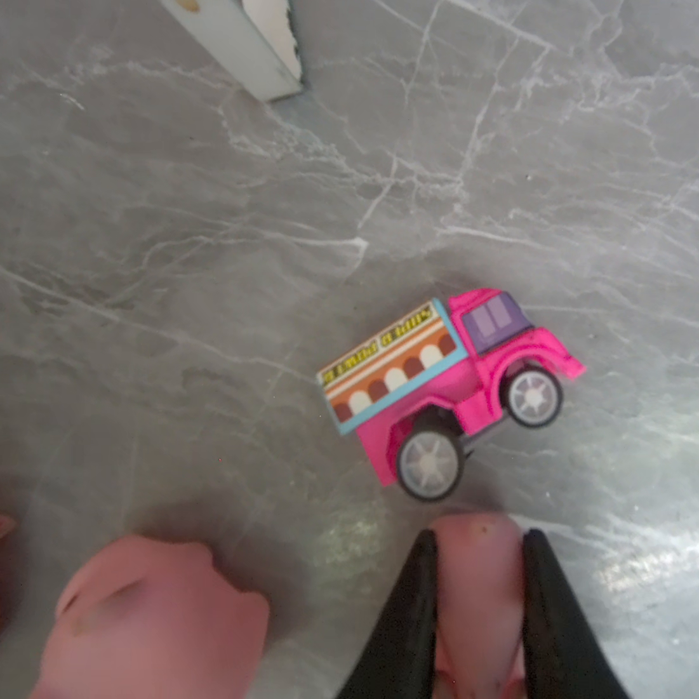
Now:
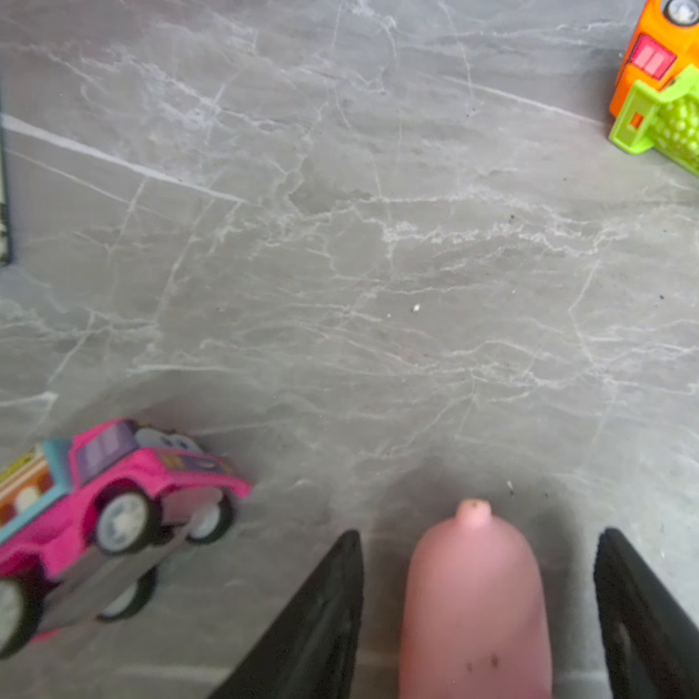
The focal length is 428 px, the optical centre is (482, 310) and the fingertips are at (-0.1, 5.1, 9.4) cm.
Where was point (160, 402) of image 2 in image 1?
[470, 268]
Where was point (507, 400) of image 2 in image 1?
out of view
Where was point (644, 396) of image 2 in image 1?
out of view
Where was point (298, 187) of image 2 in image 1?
[616, 38]
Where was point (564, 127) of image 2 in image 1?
out of view
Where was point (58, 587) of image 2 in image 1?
[469, 444]
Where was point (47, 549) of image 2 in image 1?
[461, 408]
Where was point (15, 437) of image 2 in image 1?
[333, 279]
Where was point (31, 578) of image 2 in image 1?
[453, 432]
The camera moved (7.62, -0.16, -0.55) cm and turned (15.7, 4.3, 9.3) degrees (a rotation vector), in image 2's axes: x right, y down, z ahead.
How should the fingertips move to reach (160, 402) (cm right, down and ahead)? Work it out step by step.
Same point in image 1: (470, 268)
Lens distortion: small
Without the rotation = (470, 268) rotated by (-15.7, -4.3, -9.3) degrees = (440, 391)
Parallax in x = 440 - 160 = 280 px
Pixels from centre = 440 - 482 = -42 px
Depth = (focal length × move right - pixels from centre × move ahead) / parallax = (428 × 7.62 - (-42) × (-0.55)) / 280 = (3261.36 - 23.1) / 280 = 3238.26 / 280 = 11.6 cm
Right of the camera ≈ -8.7 cm
Down from the camera ≈ 2.3 cm
From the fingertips = (right, down, depth) - fingertips = (-8.7, 2.3, 11.6) - (-0.1, 5.1, 9.4) = (-8.6, -2.8, 2.2) cm
Would the fingertips close on that exact spot? no
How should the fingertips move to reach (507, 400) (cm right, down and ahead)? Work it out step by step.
Same point in image 1: out of view, so can't triangulate
Estimated depth ≈ 11.8 cm
Right of the camera ≈ 0.7 cm
Down from the camera ≈ 2.3 cm
From the fingertips = (right, down, depth) - fingertips = (0.7, 2.3, 11.8) - (-0.1, 5.1, 9.4) = (0.8, -2.8, 2.4) cm
Would the fingertips close on that exact spot? no
